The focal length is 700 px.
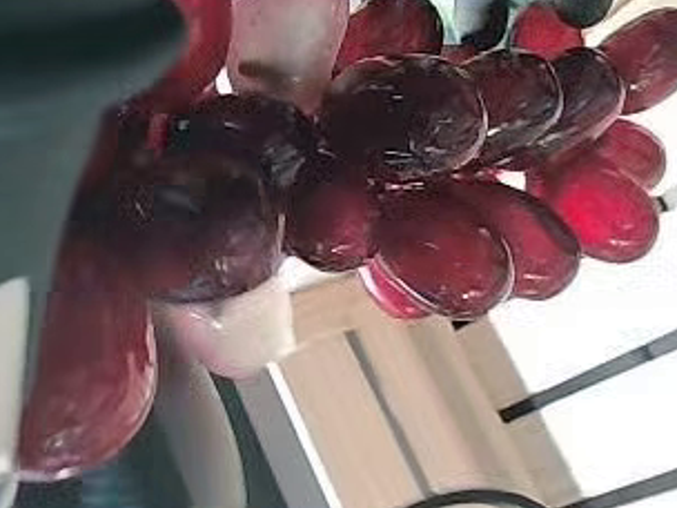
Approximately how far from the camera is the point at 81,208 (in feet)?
0.323

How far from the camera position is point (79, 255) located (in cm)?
9.7

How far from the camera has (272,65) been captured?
0.116 m

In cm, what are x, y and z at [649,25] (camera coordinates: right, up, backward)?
(6.6, 4.9, -14.0)

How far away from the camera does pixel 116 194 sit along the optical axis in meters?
0.098

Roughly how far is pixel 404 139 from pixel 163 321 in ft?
0.156

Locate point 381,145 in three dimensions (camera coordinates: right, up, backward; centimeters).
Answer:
(0.7, 1.7, -10.7)

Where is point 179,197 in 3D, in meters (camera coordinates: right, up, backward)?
(-0.021, 0.008, -0.098)

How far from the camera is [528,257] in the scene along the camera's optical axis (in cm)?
11.9

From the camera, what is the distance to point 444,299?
0.112 m

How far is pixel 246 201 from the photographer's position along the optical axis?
0.099m

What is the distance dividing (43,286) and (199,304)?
0.103 ft

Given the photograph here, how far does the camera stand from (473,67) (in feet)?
0.415

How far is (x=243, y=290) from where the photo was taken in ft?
0.332
